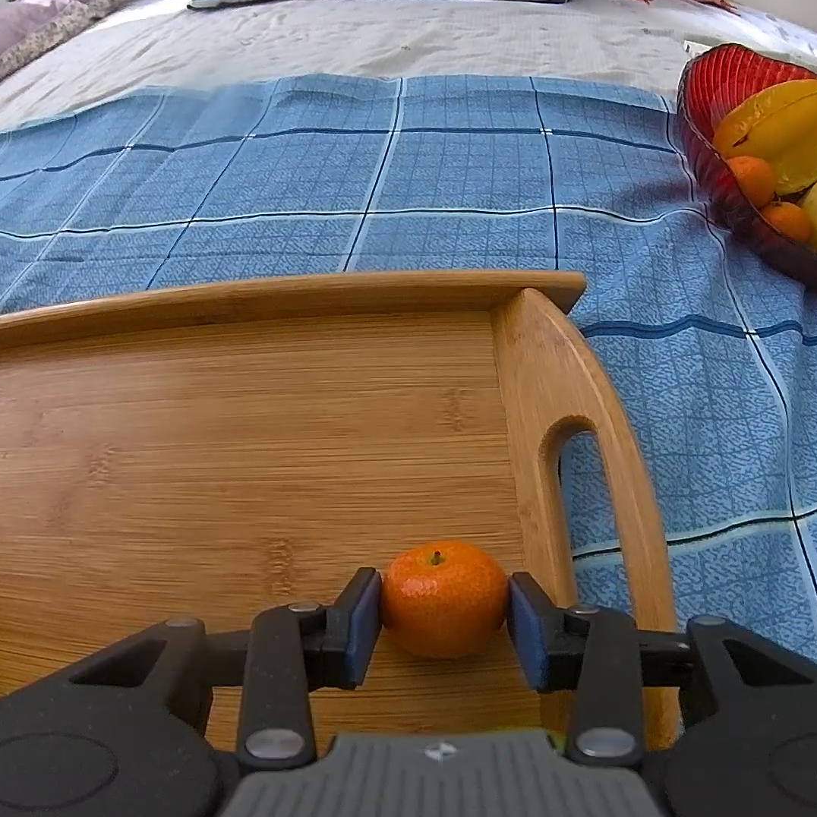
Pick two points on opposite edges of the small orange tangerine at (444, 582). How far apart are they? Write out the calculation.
Real size: about 3.0 cm
Opposite edges: (444, 540), (444, 659)
Apparent size = 659 - 540 = 119 px
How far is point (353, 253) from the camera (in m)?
0.286
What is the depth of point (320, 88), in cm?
39.2
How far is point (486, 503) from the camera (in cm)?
19.8
